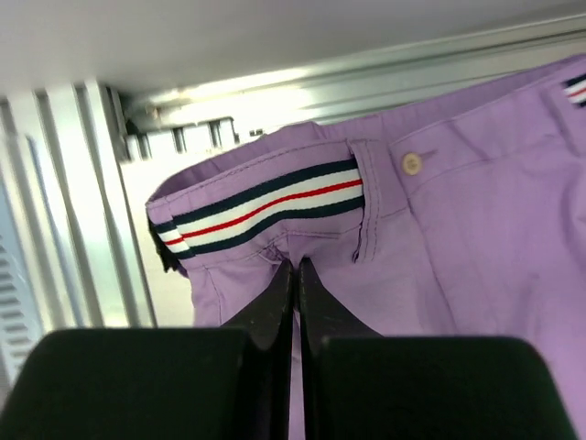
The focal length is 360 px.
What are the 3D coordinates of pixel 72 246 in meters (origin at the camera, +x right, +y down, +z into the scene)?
(-0.177, 0.019, 0.280)

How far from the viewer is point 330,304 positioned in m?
0.095

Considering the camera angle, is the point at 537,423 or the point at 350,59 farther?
the point at 350,59

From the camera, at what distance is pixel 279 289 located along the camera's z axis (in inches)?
4.22

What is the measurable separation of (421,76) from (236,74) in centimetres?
14.3

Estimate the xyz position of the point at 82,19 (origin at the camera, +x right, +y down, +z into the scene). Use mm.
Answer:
(-108, -101, 178)

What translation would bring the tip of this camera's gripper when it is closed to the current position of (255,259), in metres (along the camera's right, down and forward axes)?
(-0.019, 0.000, 0.021)

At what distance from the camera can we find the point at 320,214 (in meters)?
0.176

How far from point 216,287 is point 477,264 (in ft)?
0.551

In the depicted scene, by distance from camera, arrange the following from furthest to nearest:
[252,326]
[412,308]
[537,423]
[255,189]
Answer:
[412,308]
[255,189]
[252,326]
[537,423]

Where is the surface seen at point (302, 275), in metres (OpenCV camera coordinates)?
(0.002, 0.018, 0.121)

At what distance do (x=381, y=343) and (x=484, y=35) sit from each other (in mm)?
316

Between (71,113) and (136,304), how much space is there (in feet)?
0.509

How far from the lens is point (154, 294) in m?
0.286

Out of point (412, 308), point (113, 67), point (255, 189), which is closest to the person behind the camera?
point (255, 189)

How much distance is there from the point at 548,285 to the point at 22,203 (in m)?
0.389

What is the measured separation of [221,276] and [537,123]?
22.6 centimetres

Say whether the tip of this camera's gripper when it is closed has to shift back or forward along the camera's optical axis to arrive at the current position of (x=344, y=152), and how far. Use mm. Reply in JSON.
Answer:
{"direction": "forward", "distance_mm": 33}

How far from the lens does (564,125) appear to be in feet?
0.763

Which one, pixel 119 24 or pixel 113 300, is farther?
pixel 113 300

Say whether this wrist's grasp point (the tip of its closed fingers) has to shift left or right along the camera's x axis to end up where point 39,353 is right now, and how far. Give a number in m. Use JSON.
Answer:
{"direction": "left", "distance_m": 0.023}

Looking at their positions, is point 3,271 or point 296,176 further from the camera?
point 3,271

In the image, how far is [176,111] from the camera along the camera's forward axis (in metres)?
0.285

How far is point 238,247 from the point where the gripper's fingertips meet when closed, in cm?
3.3

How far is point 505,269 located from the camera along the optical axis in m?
0.237

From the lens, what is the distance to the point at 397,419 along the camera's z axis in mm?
29

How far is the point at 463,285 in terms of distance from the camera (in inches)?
9.10
